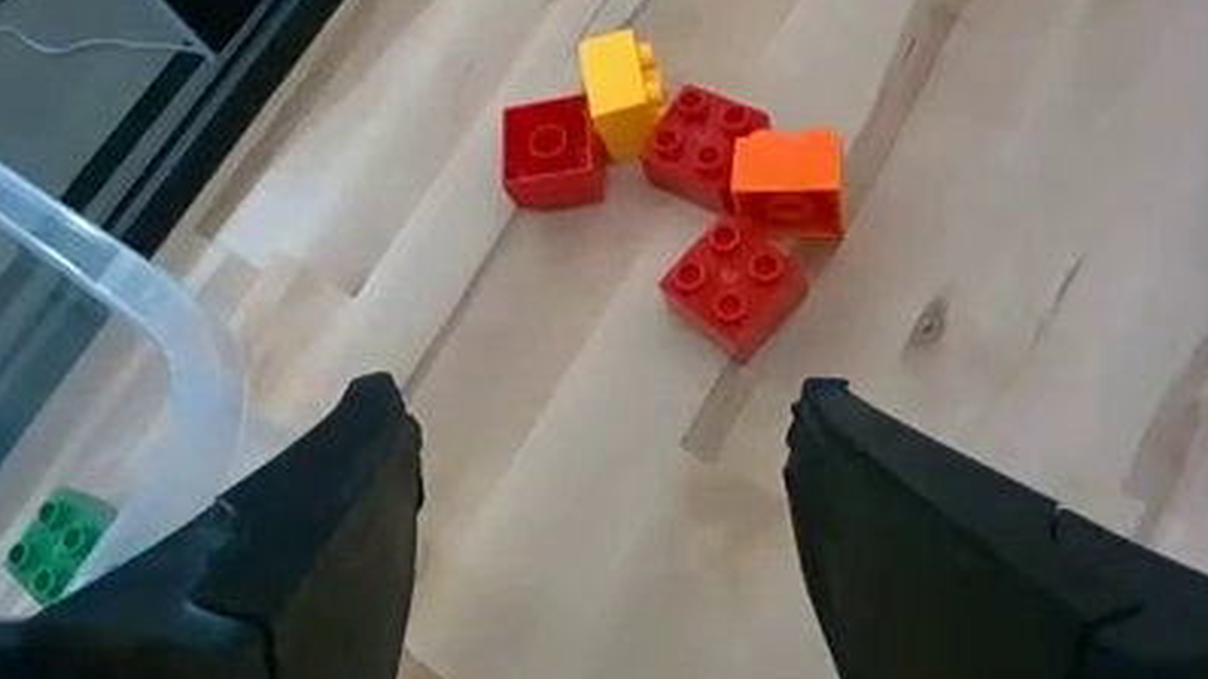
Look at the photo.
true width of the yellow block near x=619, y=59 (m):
0.025
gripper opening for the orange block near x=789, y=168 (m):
0.031
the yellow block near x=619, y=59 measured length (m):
0.041
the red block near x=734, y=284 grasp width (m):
0.034
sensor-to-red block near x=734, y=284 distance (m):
0.297
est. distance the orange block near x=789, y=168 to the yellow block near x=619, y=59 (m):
0.073
